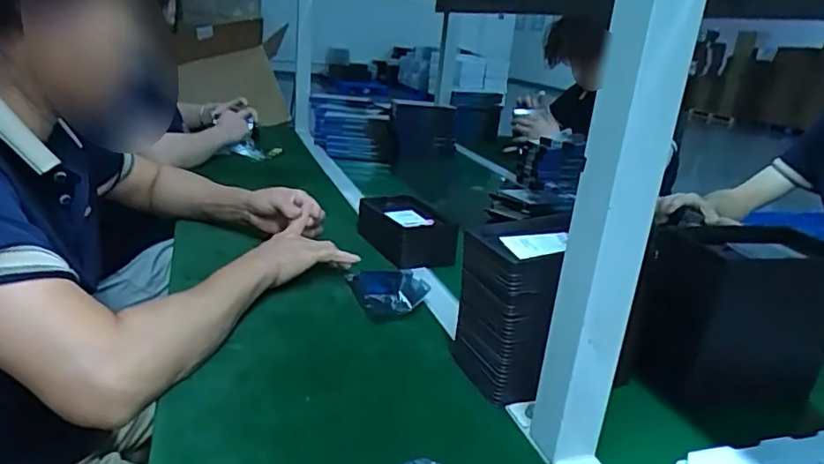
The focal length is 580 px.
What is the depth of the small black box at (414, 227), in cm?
87.2
